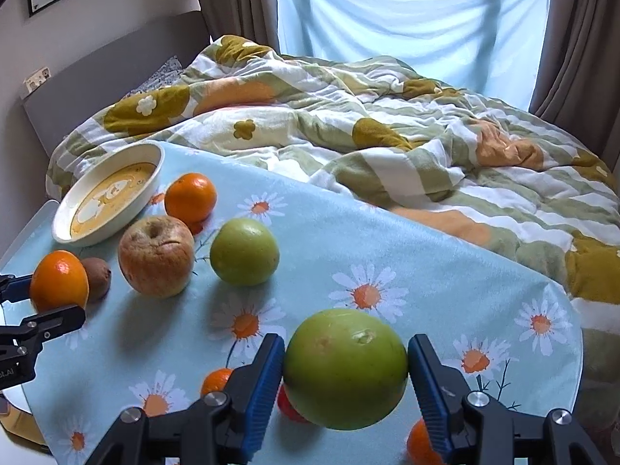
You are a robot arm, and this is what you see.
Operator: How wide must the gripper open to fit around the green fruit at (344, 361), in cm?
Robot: Something like 4.7 cm.
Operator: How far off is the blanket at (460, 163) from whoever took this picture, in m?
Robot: Roughly 0.630 m.
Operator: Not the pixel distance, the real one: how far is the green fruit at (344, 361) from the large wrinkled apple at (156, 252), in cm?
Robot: About 17.5 cm.
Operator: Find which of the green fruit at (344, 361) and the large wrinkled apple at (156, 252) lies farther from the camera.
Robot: It would be the large wrinkled apple.
